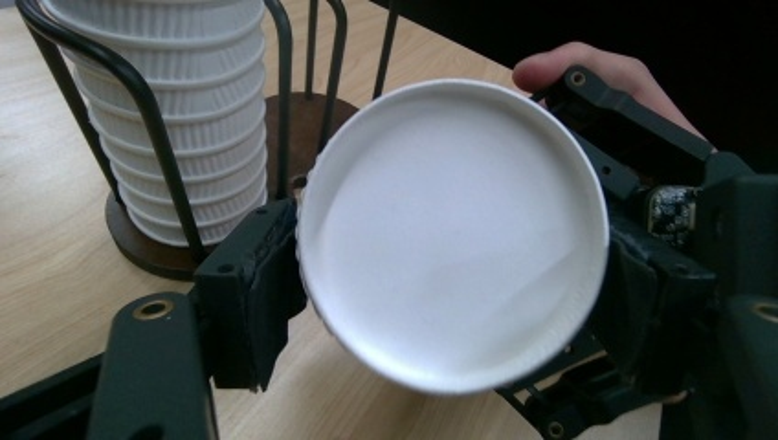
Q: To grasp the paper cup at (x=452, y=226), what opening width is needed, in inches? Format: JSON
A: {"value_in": 2.4}
